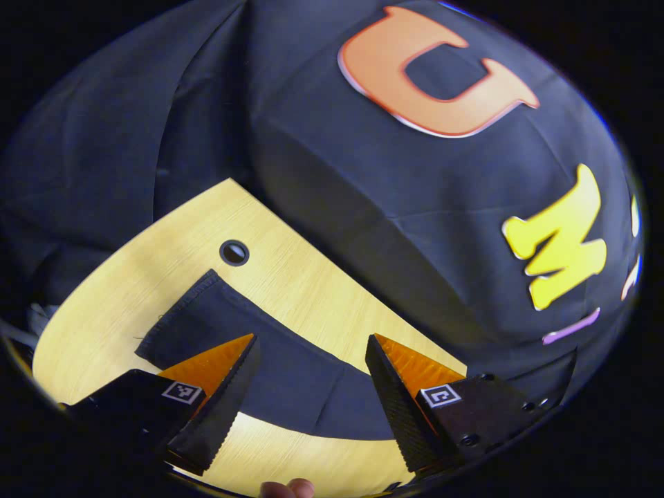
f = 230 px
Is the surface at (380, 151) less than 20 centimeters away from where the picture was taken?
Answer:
no
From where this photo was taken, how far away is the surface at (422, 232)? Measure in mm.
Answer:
378 millimeters
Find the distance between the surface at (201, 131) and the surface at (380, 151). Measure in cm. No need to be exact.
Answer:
40 centimeters
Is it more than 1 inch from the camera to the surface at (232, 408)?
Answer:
yes
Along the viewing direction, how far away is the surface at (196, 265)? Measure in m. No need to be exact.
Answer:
0.29 meters
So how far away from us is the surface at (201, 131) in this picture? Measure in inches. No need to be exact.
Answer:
15 inches
